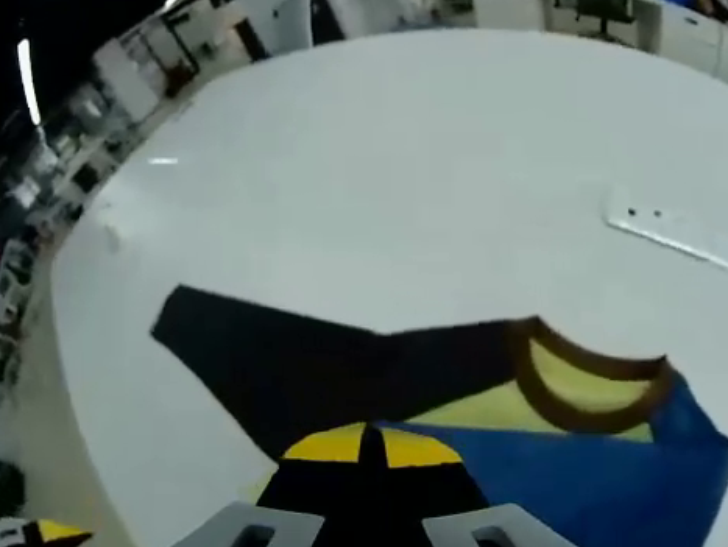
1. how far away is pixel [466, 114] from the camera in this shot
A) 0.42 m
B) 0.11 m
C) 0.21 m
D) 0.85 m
A)
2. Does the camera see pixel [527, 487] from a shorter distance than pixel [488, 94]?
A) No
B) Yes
B)
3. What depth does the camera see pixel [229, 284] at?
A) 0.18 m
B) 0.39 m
B)
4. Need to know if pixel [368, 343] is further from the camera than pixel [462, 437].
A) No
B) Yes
B)
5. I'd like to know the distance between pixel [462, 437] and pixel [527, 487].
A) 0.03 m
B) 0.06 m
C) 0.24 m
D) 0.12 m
B)
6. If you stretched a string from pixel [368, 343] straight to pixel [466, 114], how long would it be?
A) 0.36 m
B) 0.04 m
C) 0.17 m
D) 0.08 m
A)
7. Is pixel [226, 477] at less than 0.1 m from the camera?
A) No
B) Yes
A)
